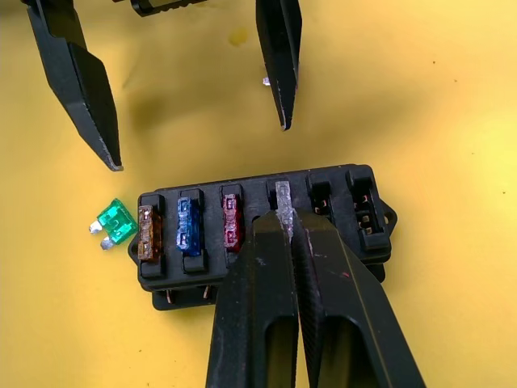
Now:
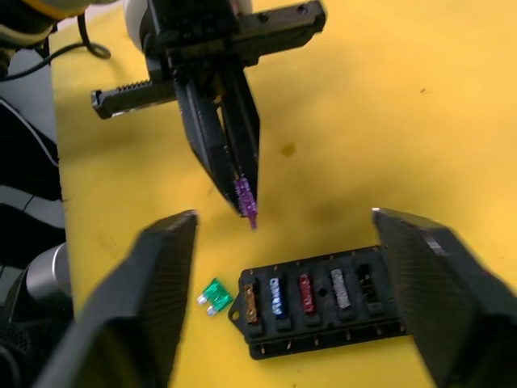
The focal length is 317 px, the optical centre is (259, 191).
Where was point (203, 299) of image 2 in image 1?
[98, 227]
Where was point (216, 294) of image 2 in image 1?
[115, 220]
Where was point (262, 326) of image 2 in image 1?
[163, 265]
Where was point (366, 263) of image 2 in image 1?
[325, 181]
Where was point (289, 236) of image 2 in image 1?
[226, 149]
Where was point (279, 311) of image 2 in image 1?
[187, 245]
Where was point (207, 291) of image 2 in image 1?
[103, 216]
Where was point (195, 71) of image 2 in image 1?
out of view
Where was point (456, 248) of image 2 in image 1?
on the gripper
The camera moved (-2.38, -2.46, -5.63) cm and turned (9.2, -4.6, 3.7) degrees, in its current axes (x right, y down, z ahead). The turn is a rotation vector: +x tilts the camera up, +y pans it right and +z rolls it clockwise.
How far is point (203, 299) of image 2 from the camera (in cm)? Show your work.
In image 1: (98, 227)
Lens distortion: small
Without the rotation = (98, 227) rotated by (-9.2, 4.6, -3.7) degrees = (128, 287)
Shift in x = 128 − 203 = -75 px
Pixels from centre = 128 − 259 = -131 px
Depth = (focal length × move right − pixels from centre × move ahead) / shift = (317 × (-2.38) − (-131) × (-5.63)) / (-75) = (-754.46 − 737.53) / (-75) = -1491.99 / (-75) = 19.9 cm
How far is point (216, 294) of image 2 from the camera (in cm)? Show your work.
In image 1: (115, 220)
Lens distortion: small
Without the rotation = (115, 220) rotated by (-9.2, 4.6, -3.7) degrees = (145, 279)
Shift in x = 145 − 216 = -71 px
Pixels from centre = 145 − 259 = -114 px
Depth = (focal length × move right − pixels from centre × move ahead) / shift = (317 × (-2.38) − (-114) × (-5.63)) / (-71) = (-754.46 − 641.82) / (-71) = -1396.28 / (-71) = 19.7 cm
